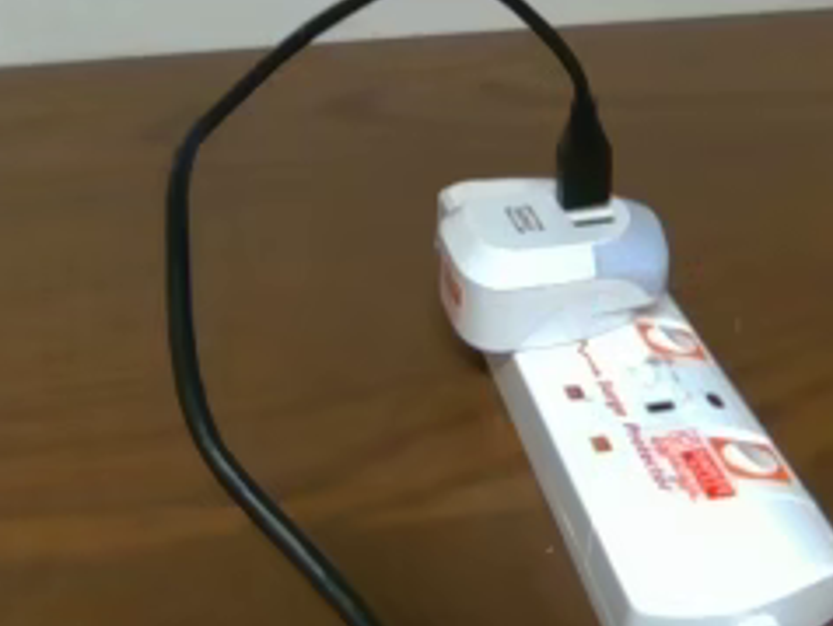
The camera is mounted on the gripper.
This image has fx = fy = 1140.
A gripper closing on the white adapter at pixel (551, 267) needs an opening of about 69 millimeters.
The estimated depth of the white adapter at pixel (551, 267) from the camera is 343 millimeters.
